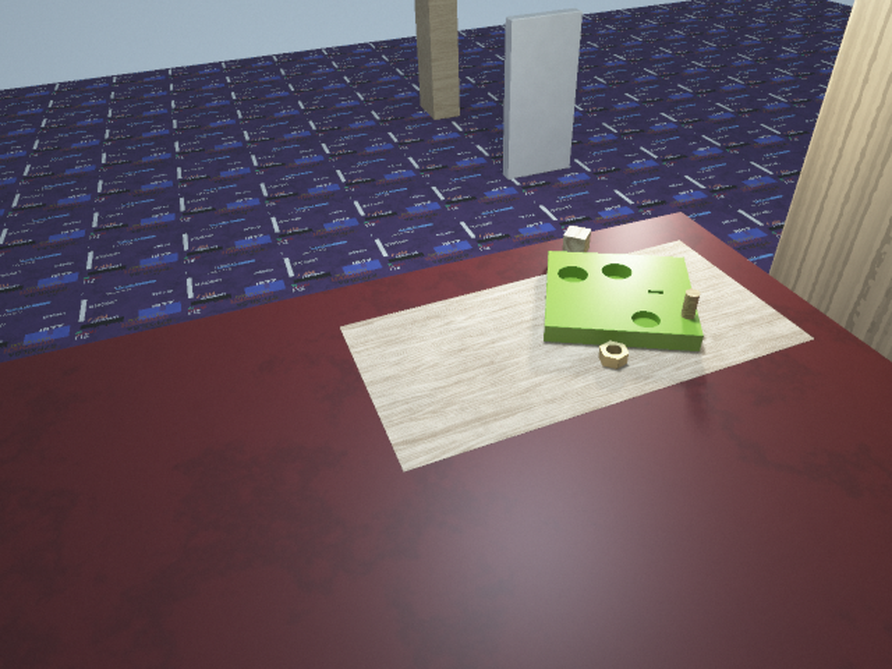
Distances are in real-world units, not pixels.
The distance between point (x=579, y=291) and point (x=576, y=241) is 13.7 cm.
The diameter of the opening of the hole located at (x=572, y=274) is 4.4 cm.
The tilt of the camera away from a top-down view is 52 degrees.
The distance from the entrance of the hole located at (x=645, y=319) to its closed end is 1.1 cm.
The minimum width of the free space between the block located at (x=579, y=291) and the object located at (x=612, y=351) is 1.1 cm.
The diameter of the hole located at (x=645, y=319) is 3.7 cm.
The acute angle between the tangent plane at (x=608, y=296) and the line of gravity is 90 degrees.
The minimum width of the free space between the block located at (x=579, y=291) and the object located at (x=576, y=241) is 2.5 cm.
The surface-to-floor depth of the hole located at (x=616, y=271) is 2.3 cm.
